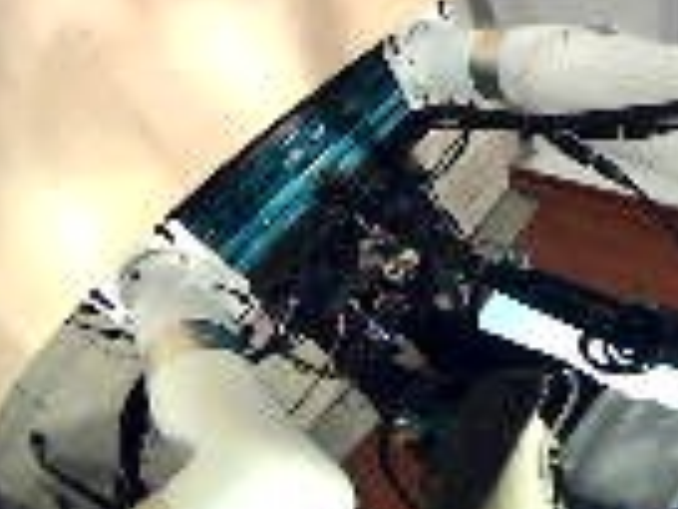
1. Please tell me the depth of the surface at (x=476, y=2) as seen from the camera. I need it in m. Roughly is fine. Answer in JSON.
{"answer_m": 1.18}
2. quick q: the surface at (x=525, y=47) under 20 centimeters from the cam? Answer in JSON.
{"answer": false}
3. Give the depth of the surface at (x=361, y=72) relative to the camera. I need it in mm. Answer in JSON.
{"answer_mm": 446}
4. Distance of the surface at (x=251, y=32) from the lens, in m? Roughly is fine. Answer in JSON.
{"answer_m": 0.33}
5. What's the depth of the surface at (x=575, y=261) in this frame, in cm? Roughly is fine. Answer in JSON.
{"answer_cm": 138}
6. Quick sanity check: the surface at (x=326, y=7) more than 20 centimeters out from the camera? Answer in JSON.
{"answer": true}
